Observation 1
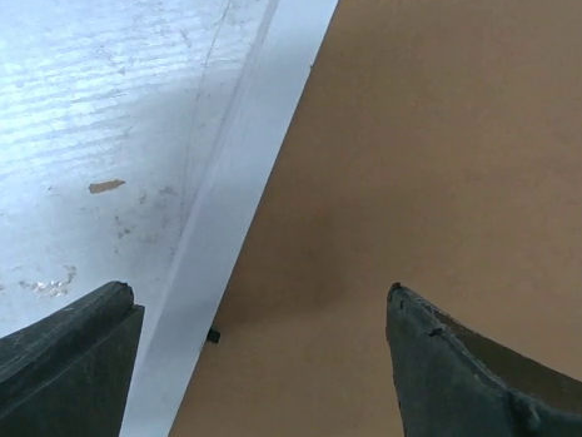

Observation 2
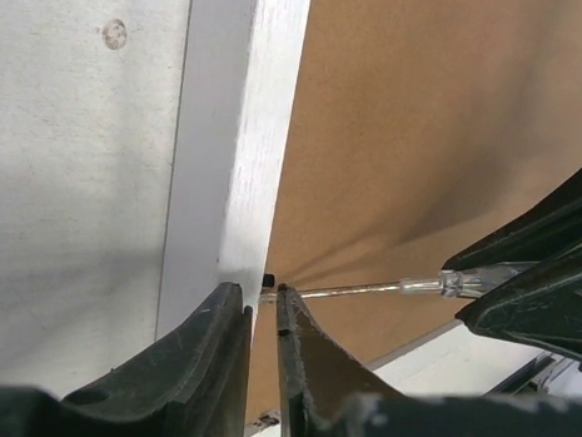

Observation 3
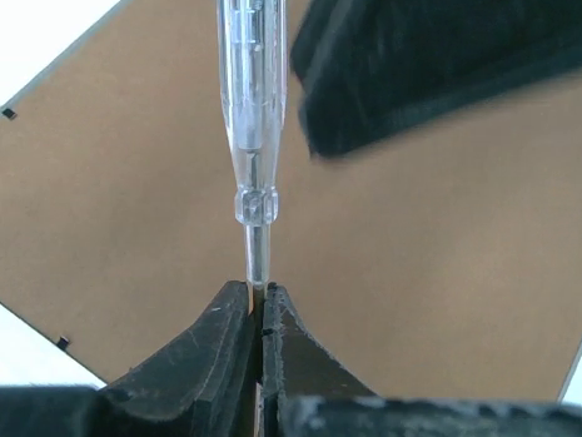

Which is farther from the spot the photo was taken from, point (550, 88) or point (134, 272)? It's point (550, 88).
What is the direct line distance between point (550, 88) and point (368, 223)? The distance is about 6.3 inches.
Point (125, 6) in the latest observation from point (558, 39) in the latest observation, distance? Roughly 10.3 inches.
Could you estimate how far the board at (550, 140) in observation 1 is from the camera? Roughly 8.1 inches from the viewpoint.
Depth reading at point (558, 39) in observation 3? The depth is 3.6 inches.
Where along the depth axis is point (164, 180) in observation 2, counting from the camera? 6.1 inches.
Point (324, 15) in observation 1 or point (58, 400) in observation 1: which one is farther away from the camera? Probably point (324, 15) in observation 1.
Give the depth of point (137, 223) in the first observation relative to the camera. Point (137, 223) in the first observation sits about 7.7 inches away.
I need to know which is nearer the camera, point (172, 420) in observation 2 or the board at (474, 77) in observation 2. The nearer one is point (172, 420) in observation 2.
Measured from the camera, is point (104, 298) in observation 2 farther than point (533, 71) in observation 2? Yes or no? No.
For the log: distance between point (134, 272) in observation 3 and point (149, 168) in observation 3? roughly 2.1 inches
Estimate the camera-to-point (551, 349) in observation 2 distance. The depth is 7.6 inches.
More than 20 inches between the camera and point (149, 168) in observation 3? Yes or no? No.
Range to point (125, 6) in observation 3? Its depth is about 11.7 inches.
